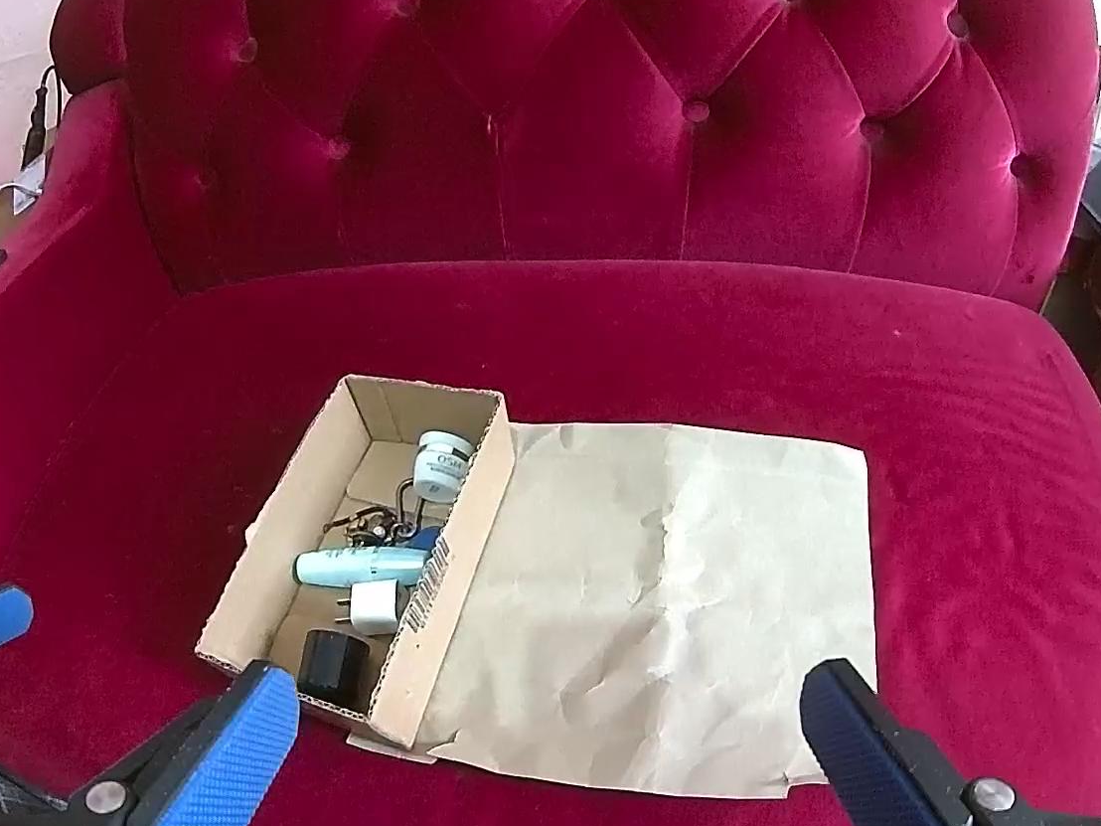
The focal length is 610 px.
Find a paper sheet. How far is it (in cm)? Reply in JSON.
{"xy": [662, 585], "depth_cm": 34.5}
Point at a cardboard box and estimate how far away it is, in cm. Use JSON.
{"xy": [358, 446], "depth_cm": 39.8}
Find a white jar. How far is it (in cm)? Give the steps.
Location: (441, 464)
Edge pixels: (429, 501), (450, 432)
Size in pixels = √((450 - 429)² + (501 - 432)²) = 72 px
Physical size ≈ 4.5 cm
Depth = focal length × physical size / size in pixels = 610 × 4.5 / 72 = 38.1 cm
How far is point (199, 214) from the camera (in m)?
0.54
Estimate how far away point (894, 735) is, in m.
0.08
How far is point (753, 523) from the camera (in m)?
0.36
